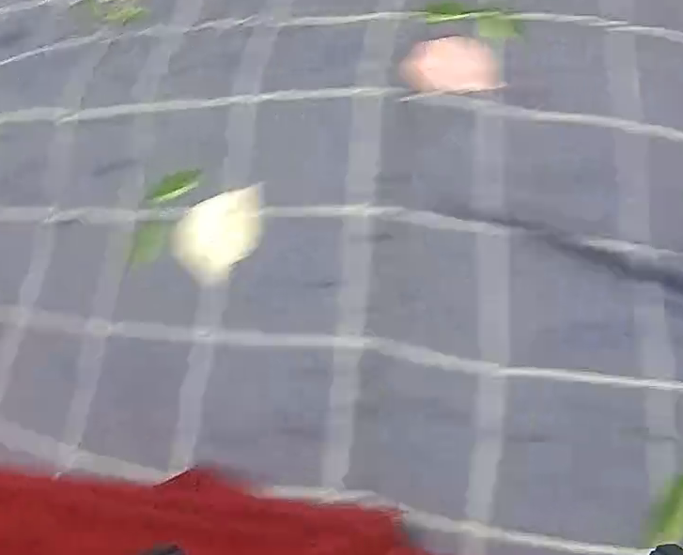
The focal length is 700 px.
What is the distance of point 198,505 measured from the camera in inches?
11.27

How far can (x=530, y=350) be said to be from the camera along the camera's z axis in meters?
0.294

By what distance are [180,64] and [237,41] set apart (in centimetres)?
3.9

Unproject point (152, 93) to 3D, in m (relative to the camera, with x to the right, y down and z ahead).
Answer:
(-0.120, -0.118, 0.425)

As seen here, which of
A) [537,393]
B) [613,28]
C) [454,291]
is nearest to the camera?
[537,393]

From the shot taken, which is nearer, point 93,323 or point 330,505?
point 330,505

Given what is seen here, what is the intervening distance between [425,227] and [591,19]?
159mm

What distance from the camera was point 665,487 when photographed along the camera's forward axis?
9.70 inches

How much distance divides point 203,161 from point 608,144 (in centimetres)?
21.6

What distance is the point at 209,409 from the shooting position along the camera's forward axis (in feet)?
1.060

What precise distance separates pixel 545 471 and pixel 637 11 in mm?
263

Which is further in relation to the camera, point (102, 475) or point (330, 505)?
point (102, 475)

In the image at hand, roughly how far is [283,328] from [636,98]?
0.689 feet

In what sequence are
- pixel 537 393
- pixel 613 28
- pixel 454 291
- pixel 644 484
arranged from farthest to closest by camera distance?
pixel 613 28
pixel 454 291
pixel 537 393
pixel 644 484

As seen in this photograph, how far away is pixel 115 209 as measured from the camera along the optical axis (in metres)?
0.401

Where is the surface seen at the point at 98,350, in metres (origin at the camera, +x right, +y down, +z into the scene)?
(-0.131, 0.036, 0.361)

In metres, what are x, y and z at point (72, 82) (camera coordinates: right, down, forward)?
(-0.190, -0.142, 0.459)

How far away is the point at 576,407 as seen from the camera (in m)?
0.275

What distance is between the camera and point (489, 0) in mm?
385

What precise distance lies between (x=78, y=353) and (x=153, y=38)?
222 millimetres

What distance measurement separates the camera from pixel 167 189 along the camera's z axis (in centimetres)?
39.1

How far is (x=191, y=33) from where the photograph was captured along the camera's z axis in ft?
1.452

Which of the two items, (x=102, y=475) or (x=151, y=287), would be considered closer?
(x=102, y=475)
